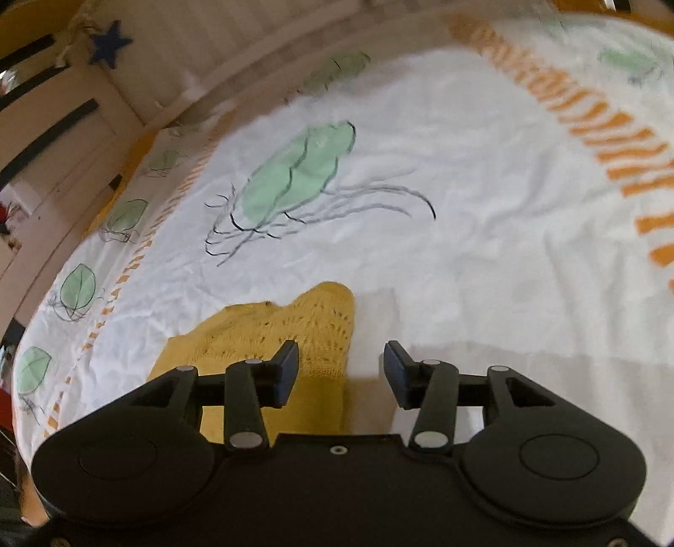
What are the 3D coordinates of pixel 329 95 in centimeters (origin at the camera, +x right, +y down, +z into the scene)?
(-2.7, -42.5, 65.5)

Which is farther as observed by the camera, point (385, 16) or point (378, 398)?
point (385, 16)

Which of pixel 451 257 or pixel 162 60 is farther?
pixel 162 60

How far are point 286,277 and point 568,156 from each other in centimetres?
28.7

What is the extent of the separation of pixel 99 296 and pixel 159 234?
228 mm

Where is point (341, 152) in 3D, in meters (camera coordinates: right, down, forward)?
(0.001, -0.170, 0.410)

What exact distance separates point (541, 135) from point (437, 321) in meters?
0.225

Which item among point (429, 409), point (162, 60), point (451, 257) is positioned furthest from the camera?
point (162, 60)

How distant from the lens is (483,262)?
0.642ft

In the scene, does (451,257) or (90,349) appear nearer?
(451,257)

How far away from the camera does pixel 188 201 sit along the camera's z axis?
65.2 centimetres

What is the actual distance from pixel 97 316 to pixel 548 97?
0.894 m

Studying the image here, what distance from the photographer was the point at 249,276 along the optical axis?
33.4 cm

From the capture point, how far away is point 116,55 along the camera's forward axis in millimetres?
849

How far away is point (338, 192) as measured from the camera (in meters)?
0.346

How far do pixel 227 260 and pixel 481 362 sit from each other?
1.079 feet

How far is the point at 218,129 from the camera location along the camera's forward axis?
3.043ft

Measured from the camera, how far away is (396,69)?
589mm

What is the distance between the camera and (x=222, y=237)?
1.471ft

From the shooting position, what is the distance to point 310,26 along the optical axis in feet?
2.672

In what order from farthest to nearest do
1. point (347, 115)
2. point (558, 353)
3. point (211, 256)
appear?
point (347, 115) > point (211, 256) > point (558, 353)

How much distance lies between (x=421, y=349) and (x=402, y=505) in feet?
0.466

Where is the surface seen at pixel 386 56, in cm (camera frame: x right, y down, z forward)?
(12.4, -59.0, 68.7)
